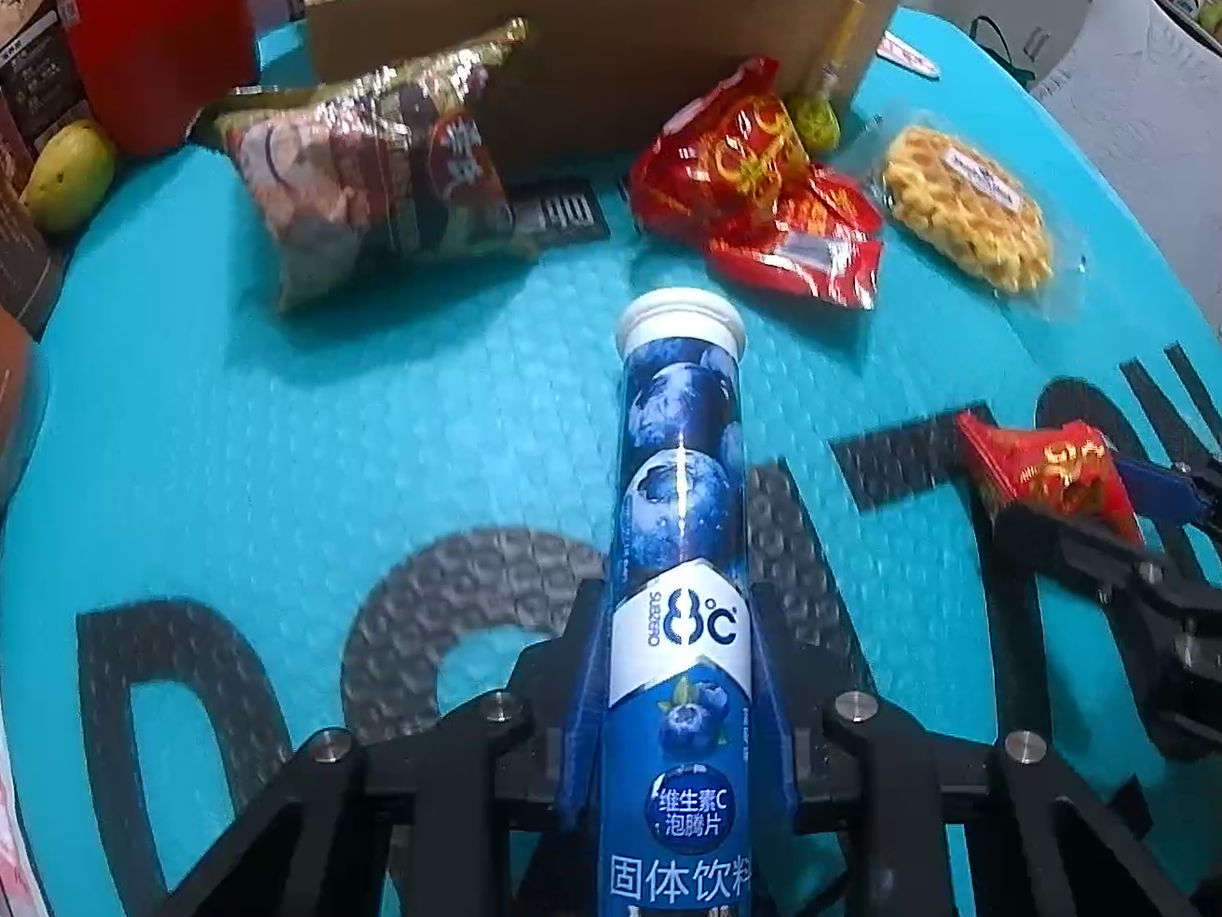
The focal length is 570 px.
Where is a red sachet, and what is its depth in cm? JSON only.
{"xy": [1064, 472], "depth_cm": 13.2}
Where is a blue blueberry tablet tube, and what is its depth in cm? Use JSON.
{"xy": [675, 732], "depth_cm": 8.6}
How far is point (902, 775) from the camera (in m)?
0.062
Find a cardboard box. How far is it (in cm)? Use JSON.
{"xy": [614, 34], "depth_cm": 14.8}
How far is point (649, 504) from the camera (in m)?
0.109
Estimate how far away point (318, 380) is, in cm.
14.1
